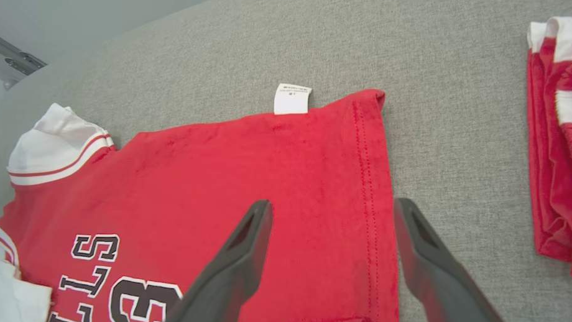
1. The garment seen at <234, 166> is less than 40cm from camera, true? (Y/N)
Y
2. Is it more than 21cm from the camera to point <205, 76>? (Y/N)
Y
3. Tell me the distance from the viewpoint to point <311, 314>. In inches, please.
roughly 7.0in
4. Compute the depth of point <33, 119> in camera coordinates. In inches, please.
roughly 18.0in
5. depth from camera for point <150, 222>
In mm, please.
roughly 260mm
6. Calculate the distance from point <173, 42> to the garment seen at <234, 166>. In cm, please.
roughly 21.2cm
